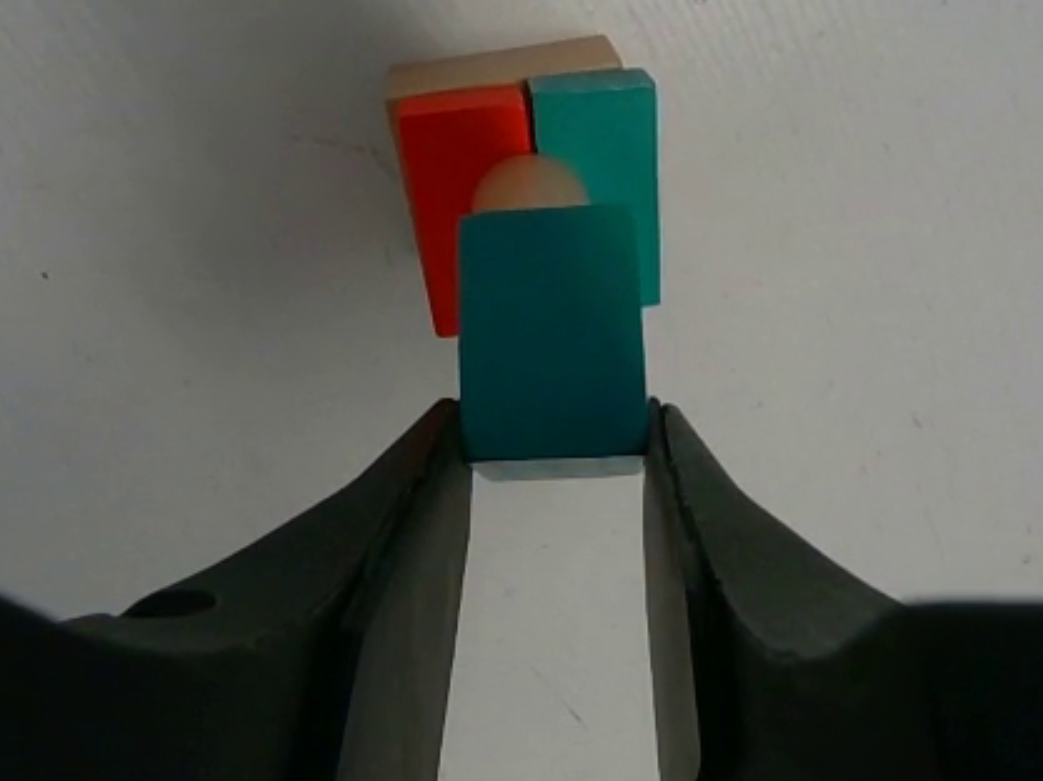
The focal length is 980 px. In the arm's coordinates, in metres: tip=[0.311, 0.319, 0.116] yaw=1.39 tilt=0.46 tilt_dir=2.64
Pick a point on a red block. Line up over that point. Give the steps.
Red block: pixel (453, 136)
Spot straight below the gripper: (559, 422)
Gap right in the picture ≈ -0.013 m
Gap up in the picture ≈ 0.027 m
Picture right, in the arm's axes = (cos(yaw), sin(yaw)) = (cos(1.39), sin(1.39)) = (0.180, 0.984)
Picture up, in the arm's axes = (-sin(yaw), cos(yaw)) = (-0.984, 0.180)
Move = gap right · picture right + gap up · picture up = -0.013 · (0.180, 0.984) + 0.027 · (-0.984, 0.180) = (-0.029, -0.008) m
Goal = tip + move = (0.311, 0.319) + (-0.029, -0.008) = (0.282, 0.311) m
Length of the move = √((-0.029)² + (-0.008)²) = 0.030 m
Lined up to begin with (within 0.02 m)? 0.030 ≥ 0.02, so no
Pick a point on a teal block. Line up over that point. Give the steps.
Teal block: pixel (554, 324)
Spot straight below the gripper: (559, 422)
Gap right in the picture ≈ -0.002 m
Gap up in the picture ≈ 0.020 m
Picture right, in the arm's axes = (cos(yaw), sin(yaw)) = (cos(1.39), sin(1.39)) = (0.180, 0.984)
Picture up, in the arm's axes = (-sin(yaw), cos(yaw)) = (-0.984, 0.180)
Move = gap right · picture right + gap up · picture up = -0.002 · (0.180, 0.984) + 0.020 · (-0.984, 0.180) = (-0.020, 0.002) m
Goal = tip + move = (0.311, 0.319) + (-0.020, 0.002) = (0.291, 0.321) m
Length of the move = √((-0.020)² + 0.002²) = 0.02010 m
Lined up to begin with (within 0.02 m)? 0.02010 ≥ 0.02, so no
